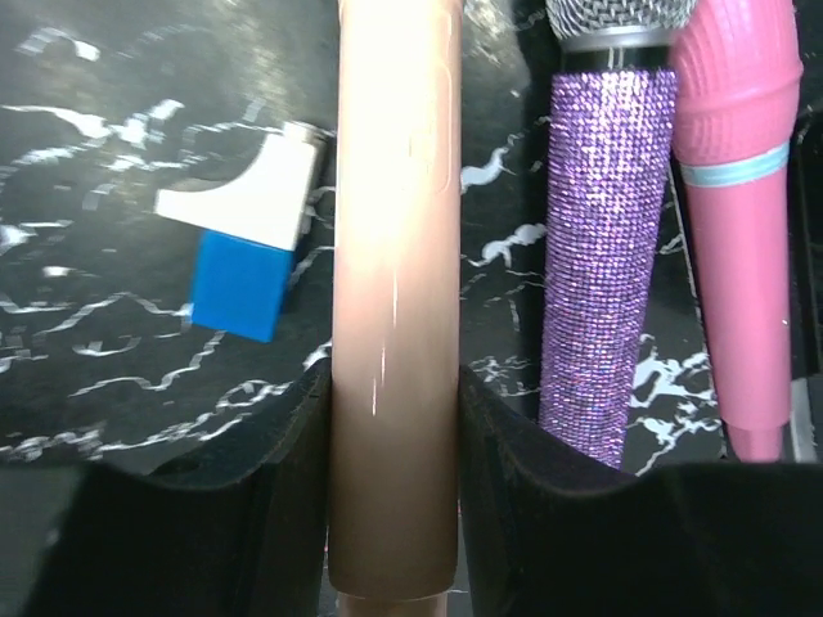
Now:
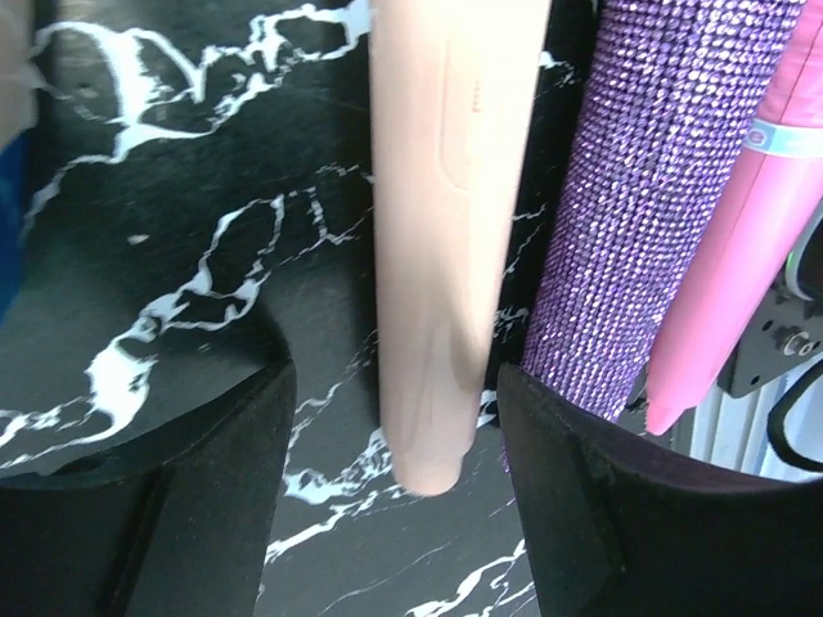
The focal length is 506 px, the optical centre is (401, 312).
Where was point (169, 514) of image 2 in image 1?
on the gripper
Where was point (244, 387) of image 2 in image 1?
on the gripper
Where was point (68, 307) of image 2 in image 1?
[303, 324]
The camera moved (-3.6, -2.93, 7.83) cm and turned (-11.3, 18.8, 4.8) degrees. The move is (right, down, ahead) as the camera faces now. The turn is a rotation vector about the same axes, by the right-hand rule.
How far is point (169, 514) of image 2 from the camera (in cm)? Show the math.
In image 1: it moves with the camera, so can't triangulate
Estimated depth ≈ 7.1 cm
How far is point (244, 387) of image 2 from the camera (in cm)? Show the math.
In image 1: it moves with the camera, so can't triangulate
Estimated depth ≈ 11.6 cm
